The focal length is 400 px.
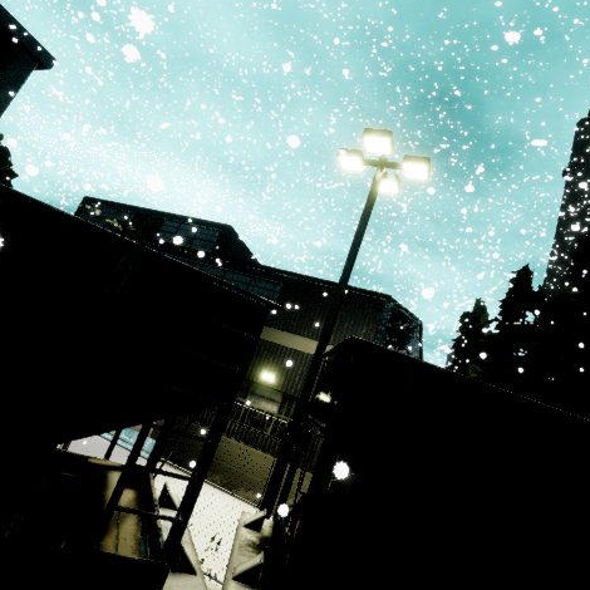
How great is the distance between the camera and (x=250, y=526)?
6.27m

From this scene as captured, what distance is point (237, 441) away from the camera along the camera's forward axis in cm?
1395

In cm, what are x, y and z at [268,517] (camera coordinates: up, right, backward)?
(-447, -52, -845)

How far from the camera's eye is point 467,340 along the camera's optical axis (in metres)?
27.0

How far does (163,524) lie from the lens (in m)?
5.46

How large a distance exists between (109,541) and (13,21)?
83.1 feet

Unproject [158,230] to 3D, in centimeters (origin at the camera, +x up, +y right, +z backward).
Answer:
(366, -753, -2275)

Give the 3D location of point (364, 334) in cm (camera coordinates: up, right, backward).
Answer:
(-132, 241, -1373)

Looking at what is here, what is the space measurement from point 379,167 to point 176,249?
1048cm

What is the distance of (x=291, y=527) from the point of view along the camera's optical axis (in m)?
5.52

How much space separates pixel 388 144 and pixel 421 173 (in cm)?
127

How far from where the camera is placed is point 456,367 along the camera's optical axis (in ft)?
82.4

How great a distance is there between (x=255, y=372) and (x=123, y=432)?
21.0 feet

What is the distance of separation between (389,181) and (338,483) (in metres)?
9.85

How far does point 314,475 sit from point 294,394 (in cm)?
956

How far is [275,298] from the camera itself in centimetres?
1549

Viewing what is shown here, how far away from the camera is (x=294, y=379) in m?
14.0

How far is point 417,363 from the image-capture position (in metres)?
4.67
